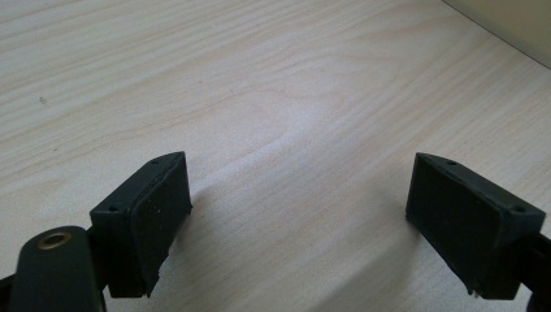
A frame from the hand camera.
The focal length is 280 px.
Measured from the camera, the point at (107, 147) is 0.118 m away.
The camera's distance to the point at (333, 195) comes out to 0.110 m.
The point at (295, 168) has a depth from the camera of 0.115 m.
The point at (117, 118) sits 0.124 m from the camera.
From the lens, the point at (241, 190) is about 0.110 m away.
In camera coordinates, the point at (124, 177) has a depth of 0.112 m.
